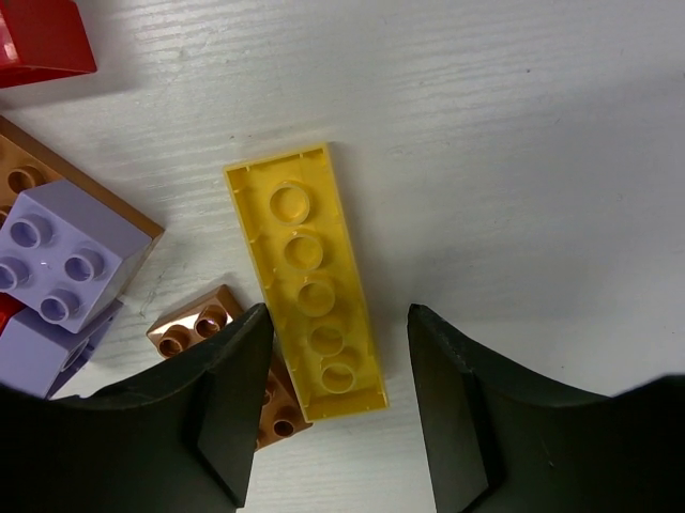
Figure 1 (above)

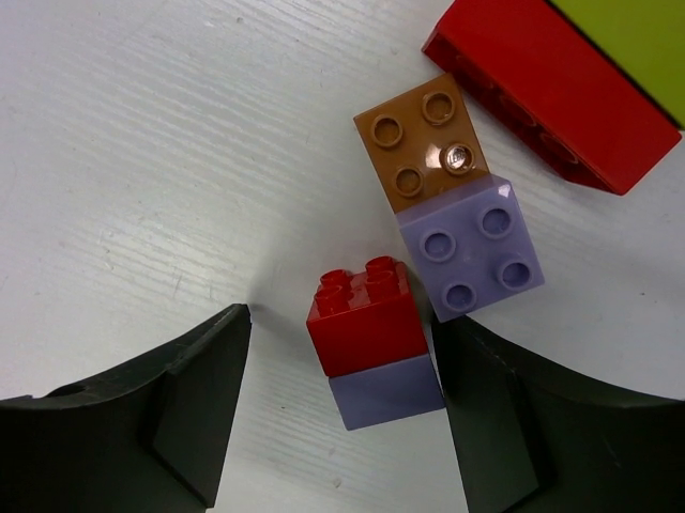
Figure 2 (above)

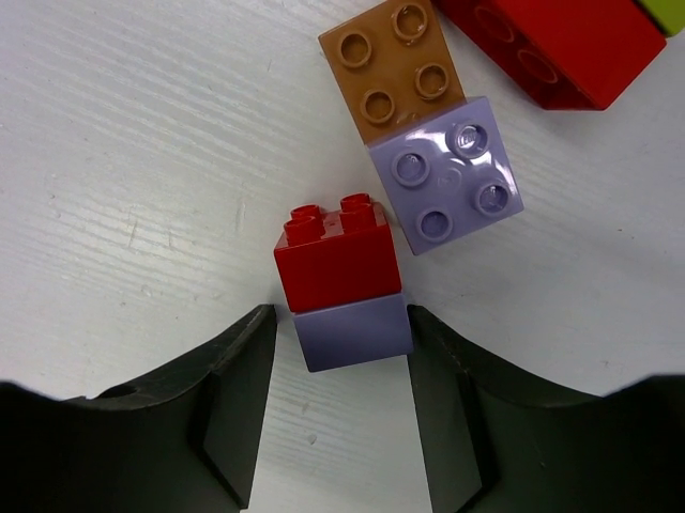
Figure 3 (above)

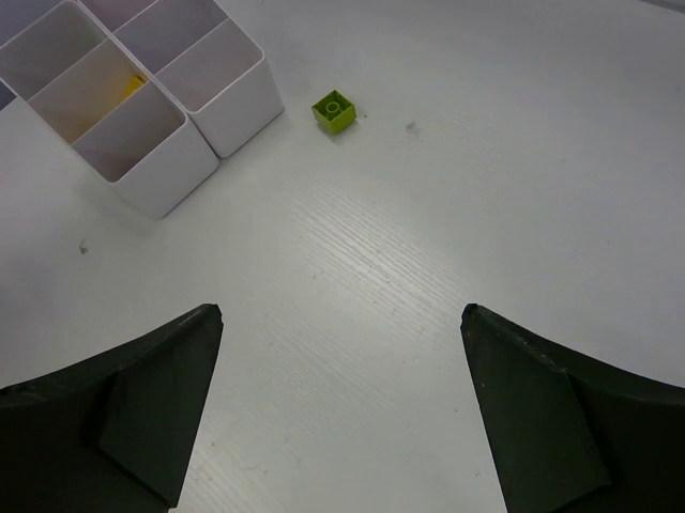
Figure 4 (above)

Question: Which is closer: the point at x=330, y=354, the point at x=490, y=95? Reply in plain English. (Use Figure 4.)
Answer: It looks like the point at x=330, y=354 is nearer.

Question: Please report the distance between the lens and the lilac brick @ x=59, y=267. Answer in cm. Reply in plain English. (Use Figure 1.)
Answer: Around 11.5 centimetres.

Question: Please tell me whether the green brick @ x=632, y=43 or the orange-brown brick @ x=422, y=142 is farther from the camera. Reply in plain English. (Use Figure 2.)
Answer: It would be the orange-brown brick.

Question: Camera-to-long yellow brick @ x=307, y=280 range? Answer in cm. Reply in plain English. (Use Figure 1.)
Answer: Depth: 13.2 centimetres.

